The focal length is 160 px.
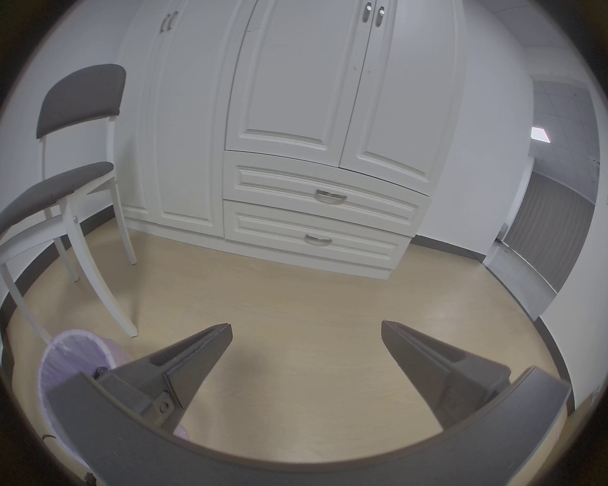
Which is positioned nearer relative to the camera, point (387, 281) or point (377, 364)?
point (377, 364)

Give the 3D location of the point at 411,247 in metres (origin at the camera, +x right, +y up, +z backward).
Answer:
(0.884, -0.035, -1.204)

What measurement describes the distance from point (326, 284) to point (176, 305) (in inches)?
22.62

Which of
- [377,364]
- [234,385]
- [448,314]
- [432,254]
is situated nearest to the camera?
[234,385]

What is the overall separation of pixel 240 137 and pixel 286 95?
0.202 meters

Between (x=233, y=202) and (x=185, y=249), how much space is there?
1.202 ft

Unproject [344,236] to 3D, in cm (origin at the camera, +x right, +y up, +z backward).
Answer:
(16.1, 2.6, -64.7)

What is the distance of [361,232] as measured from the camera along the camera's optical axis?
631mm

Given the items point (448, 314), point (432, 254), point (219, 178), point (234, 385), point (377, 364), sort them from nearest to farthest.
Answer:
point (234, 385), point (377, 364), point (219, 178), point (448, 314), point (432, 254)

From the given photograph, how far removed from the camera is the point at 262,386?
0.318 m

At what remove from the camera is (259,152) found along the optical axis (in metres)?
0.494

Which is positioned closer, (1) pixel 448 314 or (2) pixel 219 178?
(2) pixel 219 178

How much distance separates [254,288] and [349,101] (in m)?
0.724

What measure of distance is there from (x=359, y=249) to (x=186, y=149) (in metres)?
0.797

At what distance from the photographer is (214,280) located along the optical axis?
57.7cm

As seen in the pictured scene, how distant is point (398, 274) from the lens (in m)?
0.846

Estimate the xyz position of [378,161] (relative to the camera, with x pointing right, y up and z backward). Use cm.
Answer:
(25.4, 28.1, -49.8)

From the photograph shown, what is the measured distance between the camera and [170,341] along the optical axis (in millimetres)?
339

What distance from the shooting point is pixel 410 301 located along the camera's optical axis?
668 mm

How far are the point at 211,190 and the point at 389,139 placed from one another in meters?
0.669

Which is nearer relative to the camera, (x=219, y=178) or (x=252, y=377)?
(x=252, y=377)

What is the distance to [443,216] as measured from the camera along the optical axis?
1.122 metres

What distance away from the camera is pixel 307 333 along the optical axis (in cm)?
47.7
